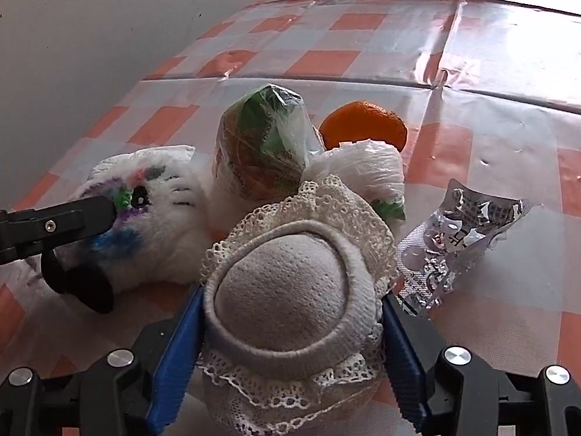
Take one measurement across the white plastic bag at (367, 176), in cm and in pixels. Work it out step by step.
True span: about 4.0 cm
Endpoints: (319, 154), (404, 194)
Span in pixels = sqrt((404 - 319)^2 + (194 - 154)^2) = 94 px
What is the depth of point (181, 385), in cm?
8.2
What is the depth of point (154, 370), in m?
0.071
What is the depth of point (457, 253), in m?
0.133
